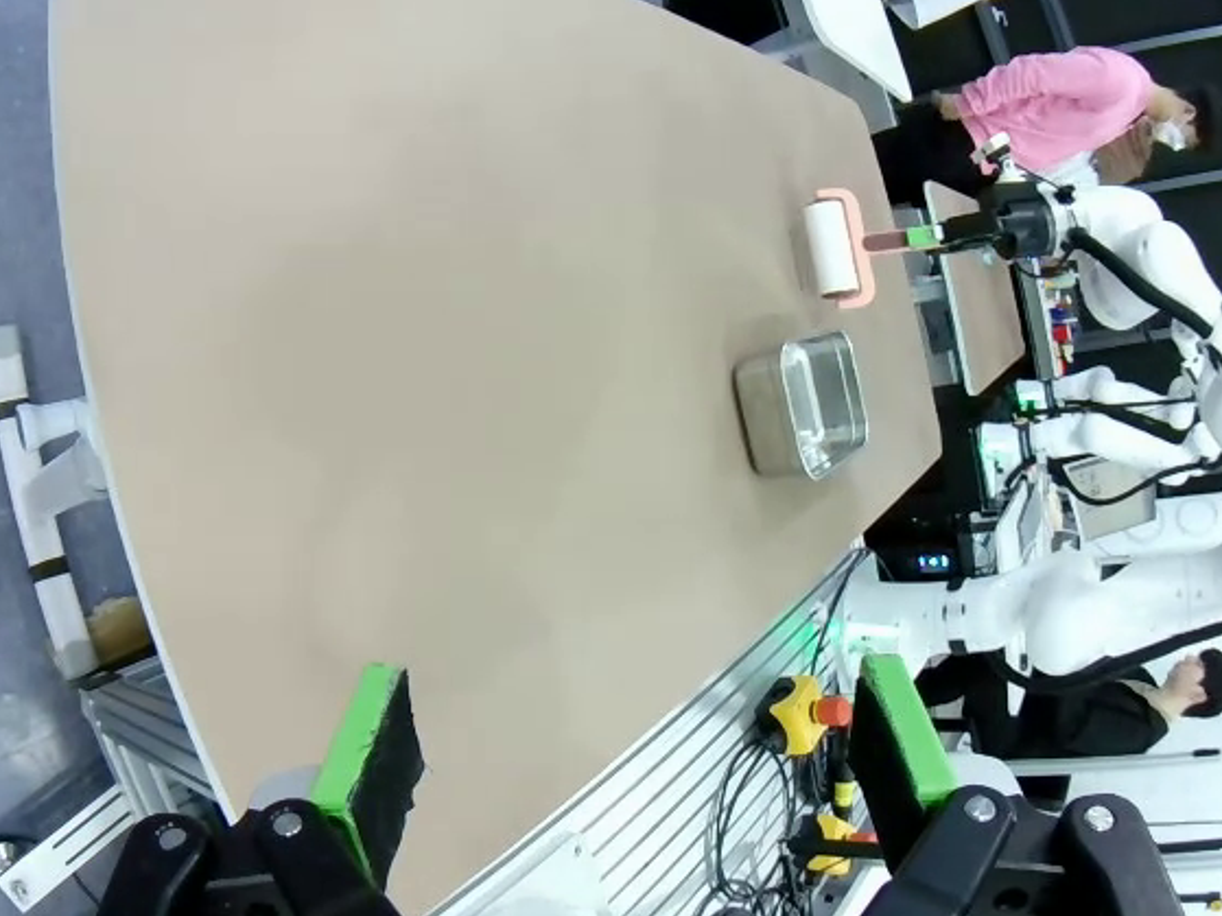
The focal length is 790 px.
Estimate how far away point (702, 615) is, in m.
0.62
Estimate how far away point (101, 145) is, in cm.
28.6
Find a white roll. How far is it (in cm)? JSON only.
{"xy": [827, 228], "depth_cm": 82.2}
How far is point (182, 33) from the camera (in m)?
0.32
